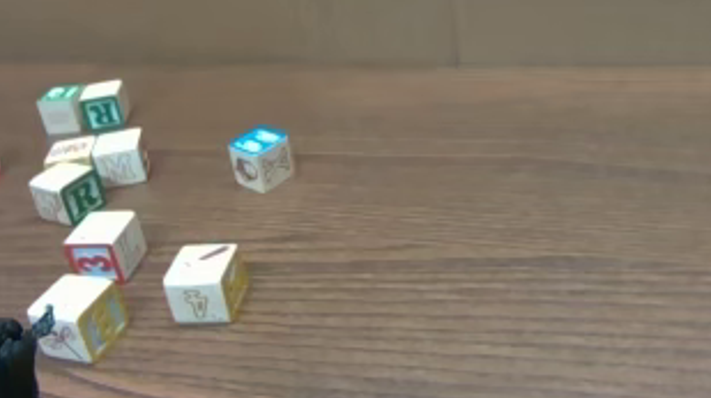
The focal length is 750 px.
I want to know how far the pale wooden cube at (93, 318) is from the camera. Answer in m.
0.366 metres.
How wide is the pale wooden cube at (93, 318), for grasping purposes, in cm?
4.8 centimetres.
